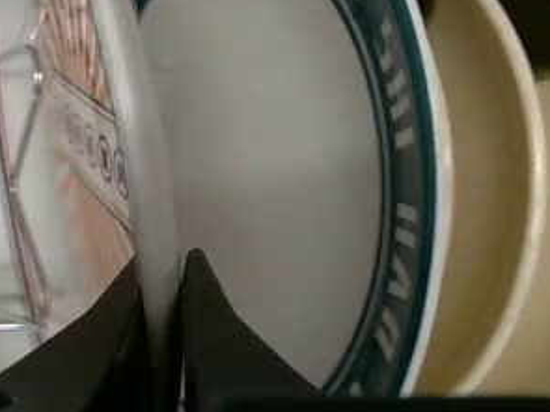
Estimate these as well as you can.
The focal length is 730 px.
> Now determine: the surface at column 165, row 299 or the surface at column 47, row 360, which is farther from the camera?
the surface at column 165, row 299
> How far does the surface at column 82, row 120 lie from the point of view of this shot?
about 6.7 inches
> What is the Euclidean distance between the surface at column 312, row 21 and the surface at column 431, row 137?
about 2.0 inches
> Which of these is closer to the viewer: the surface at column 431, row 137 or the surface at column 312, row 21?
the surface at column 431, row 137
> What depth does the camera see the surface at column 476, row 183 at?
about 7.2 inches
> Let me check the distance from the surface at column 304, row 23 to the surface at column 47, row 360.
about 4.3 inches
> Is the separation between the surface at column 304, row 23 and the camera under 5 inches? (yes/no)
no
